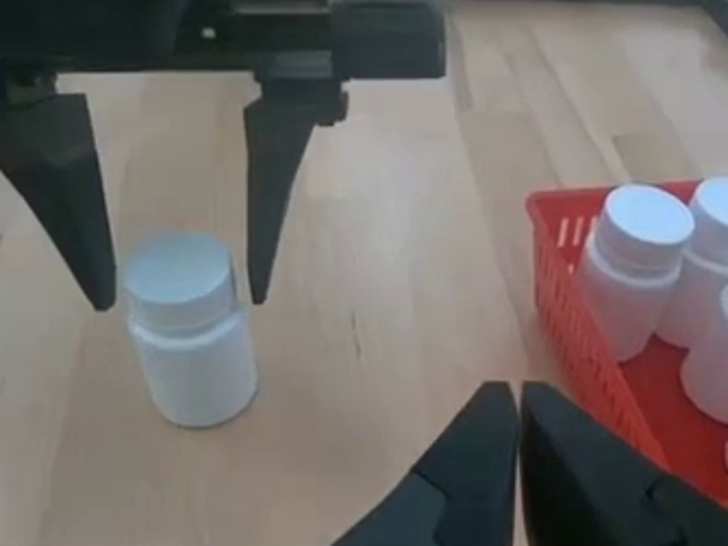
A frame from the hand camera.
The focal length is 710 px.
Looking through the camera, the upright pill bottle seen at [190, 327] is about 244 millimeters away.
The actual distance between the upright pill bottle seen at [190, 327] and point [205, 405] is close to 41 millimeters.
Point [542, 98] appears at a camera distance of 465 millimeters.
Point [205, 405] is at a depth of 271 millimeters.
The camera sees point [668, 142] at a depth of 430 millimeters.
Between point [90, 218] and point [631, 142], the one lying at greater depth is point [631, 142].
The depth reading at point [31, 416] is 284 millimeters.
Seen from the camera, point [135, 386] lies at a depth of 294 millimeters.
